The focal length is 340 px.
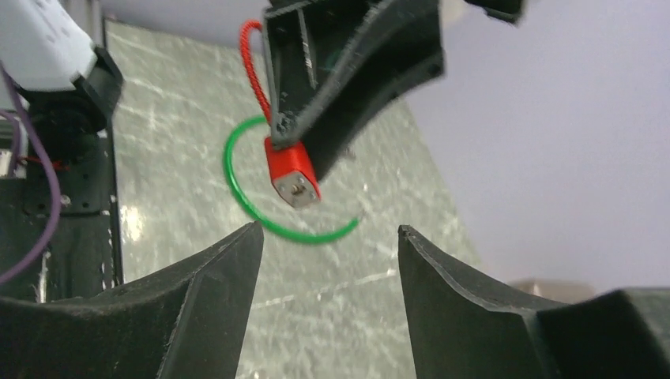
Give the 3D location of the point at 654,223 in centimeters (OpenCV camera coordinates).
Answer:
(51.7, 5.8, 56.0)

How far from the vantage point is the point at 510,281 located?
74.9cm

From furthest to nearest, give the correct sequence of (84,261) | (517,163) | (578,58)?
1. (517,163)
2. (578,58)
3. (84,261)

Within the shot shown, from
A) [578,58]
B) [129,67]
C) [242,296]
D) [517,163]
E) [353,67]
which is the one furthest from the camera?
[517,163]

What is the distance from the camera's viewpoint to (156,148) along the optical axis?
0.51 m

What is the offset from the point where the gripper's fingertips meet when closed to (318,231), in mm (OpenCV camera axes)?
(-34, 57, 442)

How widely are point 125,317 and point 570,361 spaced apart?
6.6 centimetres

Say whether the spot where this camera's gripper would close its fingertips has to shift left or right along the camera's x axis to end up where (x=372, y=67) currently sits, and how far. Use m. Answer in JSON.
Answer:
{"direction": "right", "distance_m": 0.026}

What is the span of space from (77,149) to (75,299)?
446 millimetres

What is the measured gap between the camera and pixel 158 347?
0.07 meters

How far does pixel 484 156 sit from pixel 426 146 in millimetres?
168

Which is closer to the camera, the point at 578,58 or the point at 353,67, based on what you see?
the point at 353,67

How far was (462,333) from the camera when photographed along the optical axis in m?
0.07

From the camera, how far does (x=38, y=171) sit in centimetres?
39.9

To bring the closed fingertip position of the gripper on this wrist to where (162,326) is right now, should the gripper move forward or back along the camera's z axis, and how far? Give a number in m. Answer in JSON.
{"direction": "back", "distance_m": 0.081}

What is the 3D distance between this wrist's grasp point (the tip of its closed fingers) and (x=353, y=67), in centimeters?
9.4

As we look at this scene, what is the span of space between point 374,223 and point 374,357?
240mm

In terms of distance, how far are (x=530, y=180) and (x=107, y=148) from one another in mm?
761

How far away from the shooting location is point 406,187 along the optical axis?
2.581 ft

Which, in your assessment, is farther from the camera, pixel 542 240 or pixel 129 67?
pixel 542 240

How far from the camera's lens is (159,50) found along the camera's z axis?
1.942 feet

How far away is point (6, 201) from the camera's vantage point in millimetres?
374

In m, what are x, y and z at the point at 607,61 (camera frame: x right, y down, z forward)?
(0.477, -0.225, 0.606)

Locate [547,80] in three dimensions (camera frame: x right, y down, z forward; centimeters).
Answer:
(41.6, -21.8, 68.7)

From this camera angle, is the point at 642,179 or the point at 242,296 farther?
the point at 642,179

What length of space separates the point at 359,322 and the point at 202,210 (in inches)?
11.75

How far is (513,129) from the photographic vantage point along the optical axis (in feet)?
2.43
